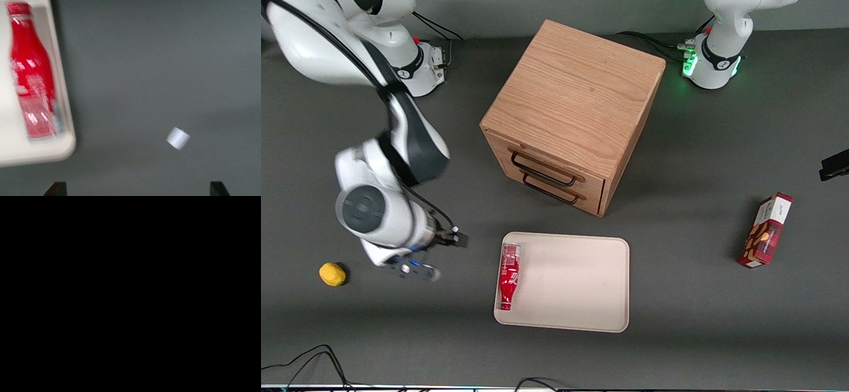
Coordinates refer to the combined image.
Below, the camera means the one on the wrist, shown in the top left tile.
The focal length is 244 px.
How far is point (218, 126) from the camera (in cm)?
39.8
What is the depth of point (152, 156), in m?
0.403
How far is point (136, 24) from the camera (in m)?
0.355
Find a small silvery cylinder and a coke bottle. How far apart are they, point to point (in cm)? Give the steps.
Small silvery cylinder: at (178, 138), depth ~ 39.8 cm
Coke bottle: at (32, 77), depth ~ 32.2 cm
Offset across the image ~ 22.2 cm
Depth offset = 39.8 - 32.2 = 7.6 cm
Total distance = sqrt(offset across the image**2 + depth offset**2) = sqrt(22.2**2 + 7.6**2) = 23.5 cm
